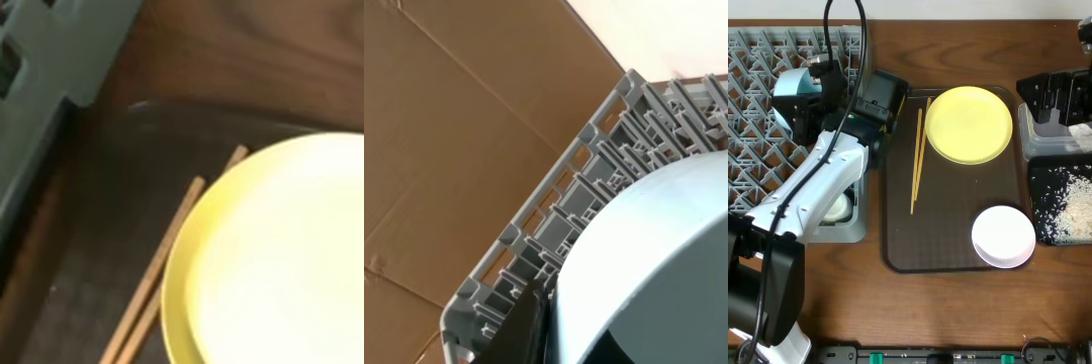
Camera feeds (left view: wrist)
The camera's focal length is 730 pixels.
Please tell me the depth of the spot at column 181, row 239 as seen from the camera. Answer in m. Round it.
0.44 metres

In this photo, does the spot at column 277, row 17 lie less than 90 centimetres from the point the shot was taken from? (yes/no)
yes

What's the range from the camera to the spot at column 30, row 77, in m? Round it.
0.48 metres

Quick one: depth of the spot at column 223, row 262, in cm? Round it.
44 centimetres

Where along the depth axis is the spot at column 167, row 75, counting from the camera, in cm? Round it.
52 centimetres

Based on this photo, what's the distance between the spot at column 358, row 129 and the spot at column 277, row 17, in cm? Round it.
11 centimetres

